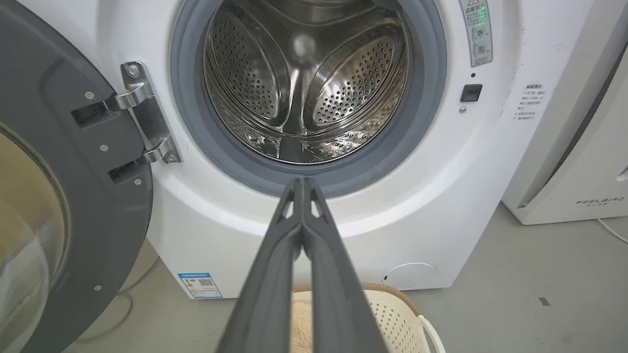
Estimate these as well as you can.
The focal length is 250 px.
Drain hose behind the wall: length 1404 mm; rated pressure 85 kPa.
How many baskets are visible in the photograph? There is one basket visible.
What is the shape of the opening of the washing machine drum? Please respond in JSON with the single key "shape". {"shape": "circular"}
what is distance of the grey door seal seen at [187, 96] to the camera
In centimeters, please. 30 cm
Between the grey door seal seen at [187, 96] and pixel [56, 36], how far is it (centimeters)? 13 cm
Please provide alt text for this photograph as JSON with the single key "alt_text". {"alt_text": "A gripper in front of a white front-loading appliance with its door open, above a basket on a grey floor."}
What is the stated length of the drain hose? The stated length of the drain hose is 1404 mm.
